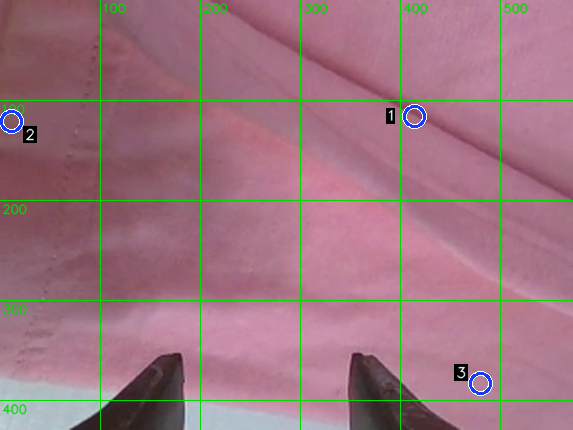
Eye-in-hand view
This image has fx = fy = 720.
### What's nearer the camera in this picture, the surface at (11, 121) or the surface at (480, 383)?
the surface at (11, 121)

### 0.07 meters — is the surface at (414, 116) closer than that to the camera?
no

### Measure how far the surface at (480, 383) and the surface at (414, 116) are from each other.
0.085 meters

